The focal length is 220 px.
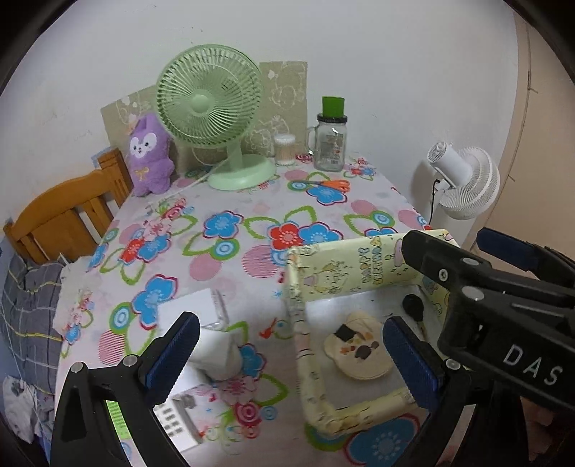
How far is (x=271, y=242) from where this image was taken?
1.164 feet

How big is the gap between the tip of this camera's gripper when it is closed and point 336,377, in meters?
0.127

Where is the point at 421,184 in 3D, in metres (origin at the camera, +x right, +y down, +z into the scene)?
(0.551, -0.280, 0.785)

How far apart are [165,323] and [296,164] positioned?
489mm

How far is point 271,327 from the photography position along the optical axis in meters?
0.254

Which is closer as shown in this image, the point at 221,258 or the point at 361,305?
the point at 361,305

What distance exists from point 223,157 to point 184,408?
60.7 cm

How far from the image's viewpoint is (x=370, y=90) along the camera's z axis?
501 millimetres

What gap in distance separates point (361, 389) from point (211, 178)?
518 millimetres

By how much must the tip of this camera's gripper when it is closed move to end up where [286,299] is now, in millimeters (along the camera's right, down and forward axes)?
(-5, 27, 151)

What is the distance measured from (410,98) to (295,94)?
390 mm

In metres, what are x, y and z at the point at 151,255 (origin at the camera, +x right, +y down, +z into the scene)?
(-0.249, 0.009, 0.343)

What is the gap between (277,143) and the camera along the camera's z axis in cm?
52.1

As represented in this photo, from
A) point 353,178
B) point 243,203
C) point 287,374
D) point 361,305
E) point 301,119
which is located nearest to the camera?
point 287,374

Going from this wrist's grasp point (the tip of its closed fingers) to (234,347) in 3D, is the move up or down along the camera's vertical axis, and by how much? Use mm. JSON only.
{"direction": "down", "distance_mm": 65}

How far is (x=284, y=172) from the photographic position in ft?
1.734

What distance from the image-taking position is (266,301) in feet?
0.917

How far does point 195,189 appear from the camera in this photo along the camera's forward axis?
1.626ft

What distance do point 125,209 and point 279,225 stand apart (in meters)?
0.429

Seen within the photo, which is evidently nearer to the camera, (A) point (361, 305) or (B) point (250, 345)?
(B) point (250, 345)

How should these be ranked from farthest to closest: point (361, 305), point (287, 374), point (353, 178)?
1. point (353, 178)
2. point (361, 305)
3. point (287, 374)

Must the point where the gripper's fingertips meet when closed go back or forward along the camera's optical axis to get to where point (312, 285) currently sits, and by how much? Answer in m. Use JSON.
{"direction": "forward", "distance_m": 0.106}

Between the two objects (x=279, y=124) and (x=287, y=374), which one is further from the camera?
(x=279, y=124)

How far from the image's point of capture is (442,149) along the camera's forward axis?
0.523 metres

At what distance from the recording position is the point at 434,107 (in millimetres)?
540

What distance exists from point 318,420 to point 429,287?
0.227 meters

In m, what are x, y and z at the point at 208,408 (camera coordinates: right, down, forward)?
(-0.088, 0.169, 0.183)
